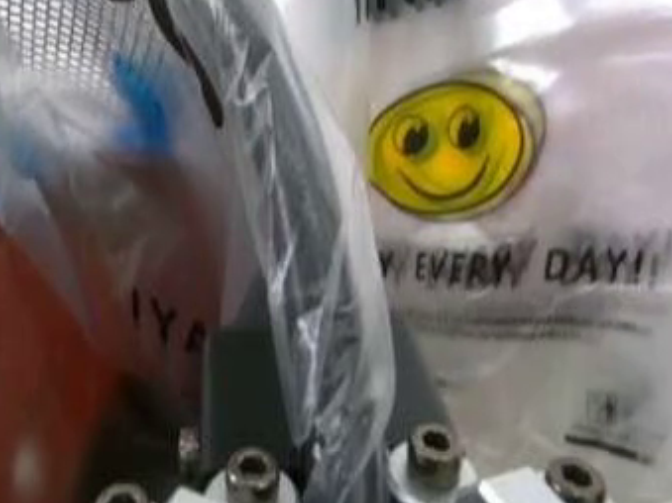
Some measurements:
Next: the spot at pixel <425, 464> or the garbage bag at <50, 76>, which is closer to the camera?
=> The spot at pixel <425, 464>.
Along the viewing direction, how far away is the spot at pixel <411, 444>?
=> Around 0.095 m.
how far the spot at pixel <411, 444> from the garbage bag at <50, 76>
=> Around 0.116 m.
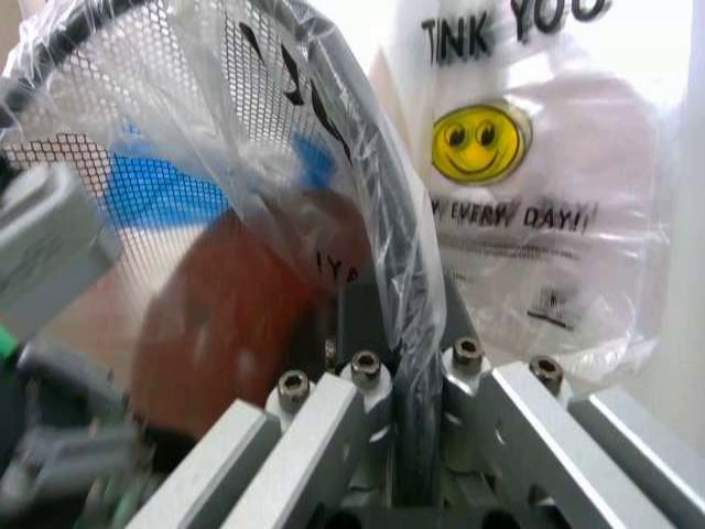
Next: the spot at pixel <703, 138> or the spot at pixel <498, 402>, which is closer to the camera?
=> The spot at pixel <498, 402>.
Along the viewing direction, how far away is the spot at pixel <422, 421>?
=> Around 0.089 m.
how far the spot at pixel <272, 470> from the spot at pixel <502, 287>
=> Around 0.363 m.
